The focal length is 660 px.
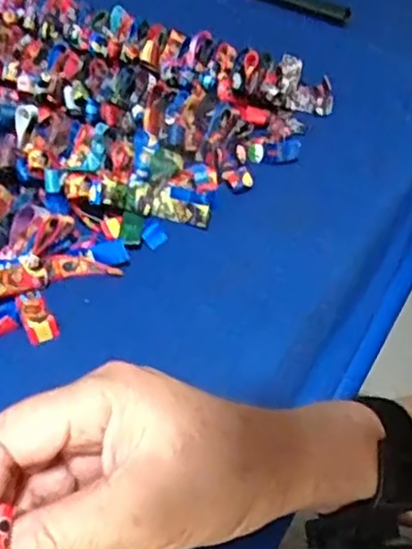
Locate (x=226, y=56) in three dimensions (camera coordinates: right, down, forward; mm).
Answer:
(24, -253, 760)

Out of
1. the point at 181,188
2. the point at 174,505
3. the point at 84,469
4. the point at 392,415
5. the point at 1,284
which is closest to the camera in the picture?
the point at 174,505

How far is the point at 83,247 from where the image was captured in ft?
1.852

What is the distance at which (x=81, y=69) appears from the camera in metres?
0.738

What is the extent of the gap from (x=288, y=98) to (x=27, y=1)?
1.247 feet

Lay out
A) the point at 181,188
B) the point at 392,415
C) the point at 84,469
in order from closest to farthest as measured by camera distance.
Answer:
1. the point at 84,469
2. the point at 392,415
3. the point at 181,188

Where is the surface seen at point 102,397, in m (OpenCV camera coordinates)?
(-0.039, 0.047, 0.260)

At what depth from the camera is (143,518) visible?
0.242 metres

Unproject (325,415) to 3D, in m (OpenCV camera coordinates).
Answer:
(0.055, 0.064, 0.297)

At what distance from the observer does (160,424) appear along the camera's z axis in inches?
10.17

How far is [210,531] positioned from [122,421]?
0.172 feet

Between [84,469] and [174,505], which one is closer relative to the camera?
[174,505]

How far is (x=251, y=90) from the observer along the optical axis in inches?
27.96

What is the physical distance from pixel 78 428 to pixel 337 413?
117 millimetres

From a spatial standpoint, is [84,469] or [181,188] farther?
[181,188]

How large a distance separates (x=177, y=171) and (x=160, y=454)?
0.406 meters

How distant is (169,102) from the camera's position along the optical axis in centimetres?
71.4

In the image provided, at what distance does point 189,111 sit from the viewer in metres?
0.692

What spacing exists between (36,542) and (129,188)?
39.9cm

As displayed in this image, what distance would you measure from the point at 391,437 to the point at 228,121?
42.8 cm

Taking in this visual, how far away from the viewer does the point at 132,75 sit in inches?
27.67

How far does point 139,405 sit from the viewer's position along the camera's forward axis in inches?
10.25

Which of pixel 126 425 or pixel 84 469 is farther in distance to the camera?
pixel 84 469
